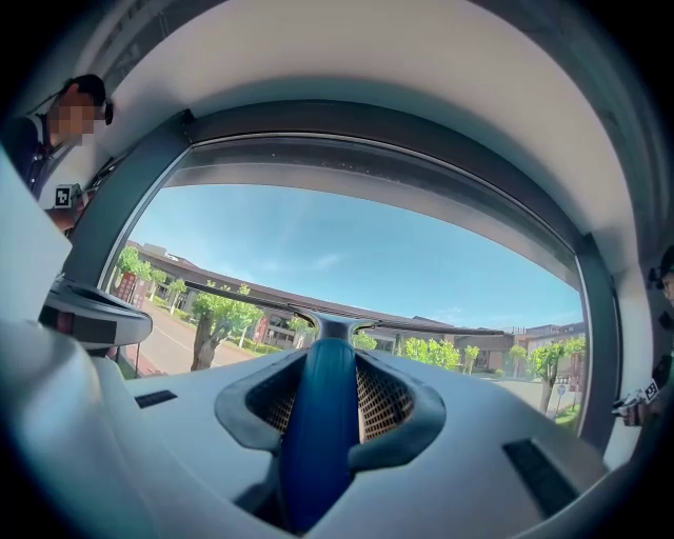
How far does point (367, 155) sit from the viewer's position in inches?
13.62

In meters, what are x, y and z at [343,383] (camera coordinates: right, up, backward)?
(0.004, -0.058, -0.073)

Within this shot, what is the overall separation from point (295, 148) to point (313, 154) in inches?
2.07

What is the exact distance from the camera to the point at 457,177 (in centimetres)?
31.7

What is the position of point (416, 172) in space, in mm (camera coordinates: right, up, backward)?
(218, 275, -357)

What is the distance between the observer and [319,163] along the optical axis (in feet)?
1.40

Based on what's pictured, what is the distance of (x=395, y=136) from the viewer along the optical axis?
29.0 centimetres

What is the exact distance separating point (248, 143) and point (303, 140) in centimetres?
17.6

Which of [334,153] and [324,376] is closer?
[324,376]

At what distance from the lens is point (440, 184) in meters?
0.37

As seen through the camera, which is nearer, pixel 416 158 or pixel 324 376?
pixel 324 376

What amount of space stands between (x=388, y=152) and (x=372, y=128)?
6.7 cm

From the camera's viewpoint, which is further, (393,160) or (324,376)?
(393,160)

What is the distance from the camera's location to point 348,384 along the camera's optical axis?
0.240 feet

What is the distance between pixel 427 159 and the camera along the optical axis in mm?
307

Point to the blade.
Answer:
(442, 331)

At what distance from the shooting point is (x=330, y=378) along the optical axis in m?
0.07

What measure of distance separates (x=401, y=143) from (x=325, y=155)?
0.667 ft
